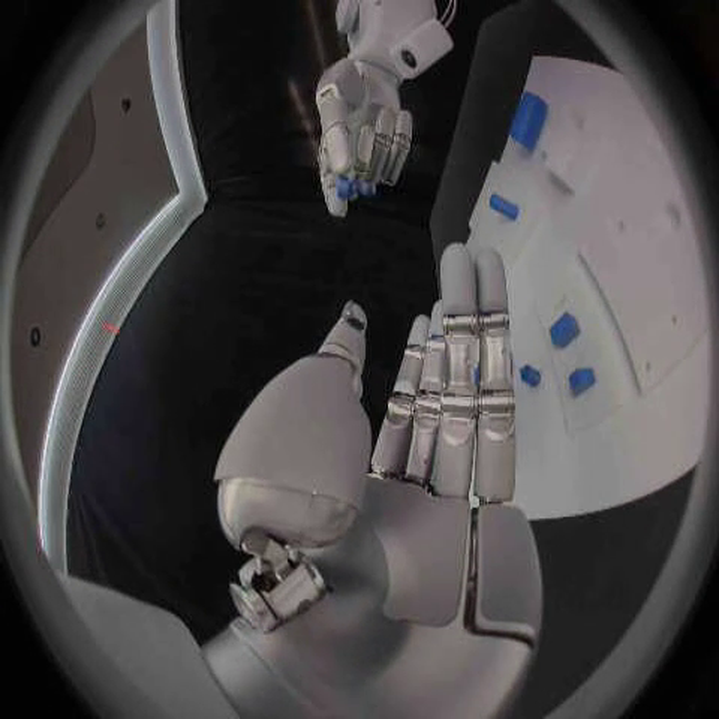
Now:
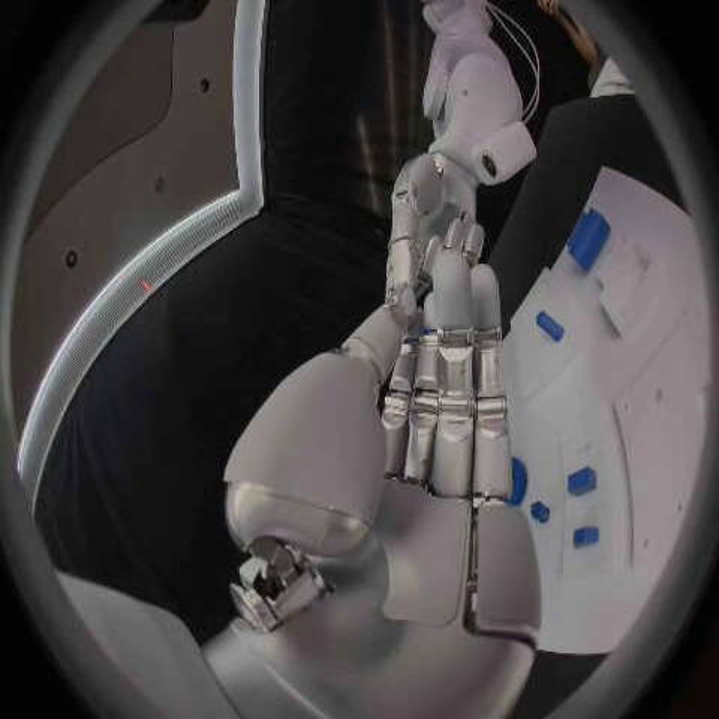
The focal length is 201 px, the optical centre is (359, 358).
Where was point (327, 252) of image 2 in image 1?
[280, 223]
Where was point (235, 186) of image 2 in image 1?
[175, 192]
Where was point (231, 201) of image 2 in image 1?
[174, 207]
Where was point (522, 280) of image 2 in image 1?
[474, 182]
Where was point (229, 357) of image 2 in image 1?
[206, 359]
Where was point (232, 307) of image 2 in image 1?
[198, 311]
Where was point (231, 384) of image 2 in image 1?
[214, 384]
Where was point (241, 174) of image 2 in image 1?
[179, 178]
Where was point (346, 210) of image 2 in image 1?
[292, 175]
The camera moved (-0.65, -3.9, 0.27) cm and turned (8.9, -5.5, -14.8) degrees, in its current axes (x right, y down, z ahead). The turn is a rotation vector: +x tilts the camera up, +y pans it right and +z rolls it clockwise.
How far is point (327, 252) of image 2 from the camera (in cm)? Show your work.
Match in image 1: (280, 223)
Lens distortion: too large to triangulate
Depth: about 134.5 cm
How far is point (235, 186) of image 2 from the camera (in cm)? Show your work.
Match in image 1: (175, 192)
Lens distortion: too large to triangulate
Depth: about 128.7 cm
